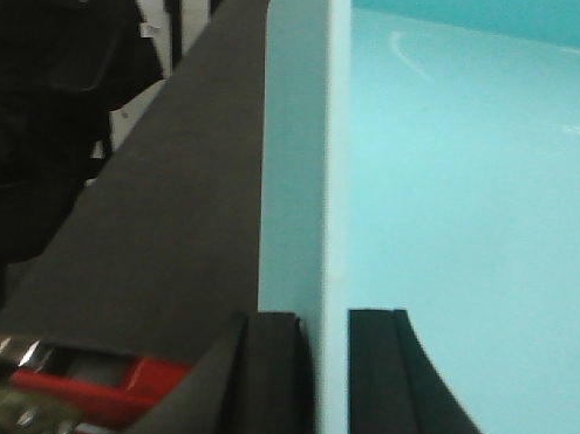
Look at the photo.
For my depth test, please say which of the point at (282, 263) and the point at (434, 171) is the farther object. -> the point at (434, 171)
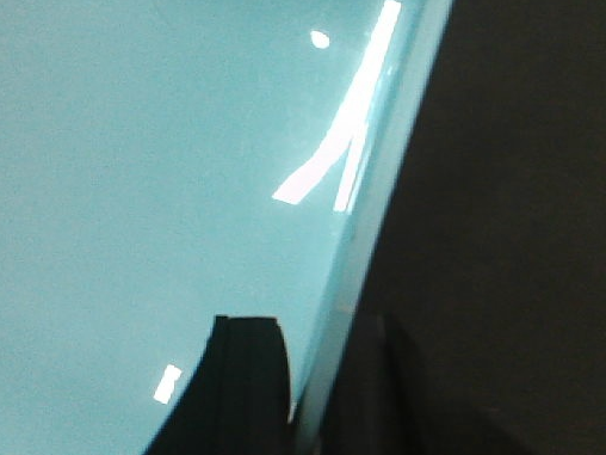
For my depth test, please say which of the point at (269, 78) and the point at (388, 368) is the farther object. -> the point at (269, 78)
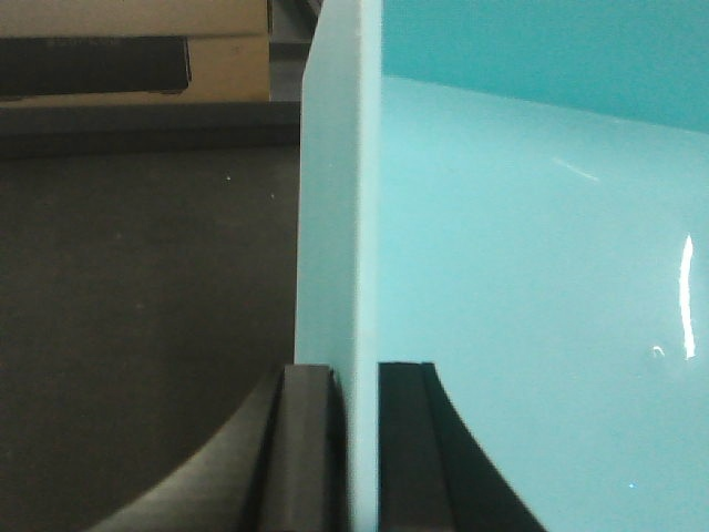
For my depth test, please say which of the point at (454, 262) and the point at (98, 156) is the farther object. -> the point at (98, 156)
